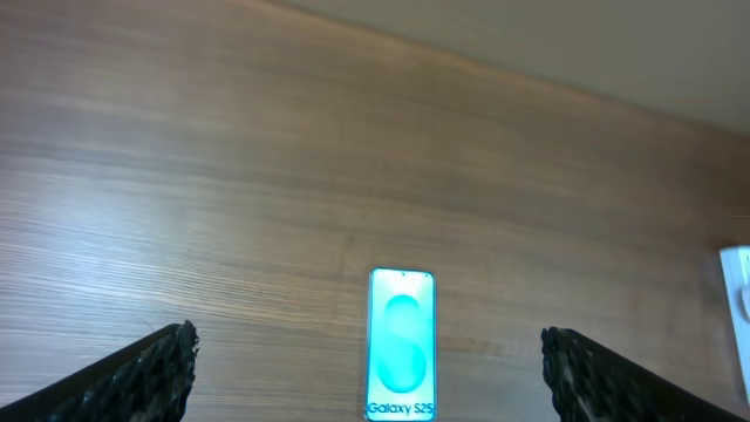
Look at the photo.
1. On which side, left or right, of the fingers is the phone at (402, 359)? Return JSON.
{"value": "right"}
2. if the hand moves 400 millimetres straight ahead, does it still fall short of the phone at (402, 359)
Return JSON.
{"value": false}
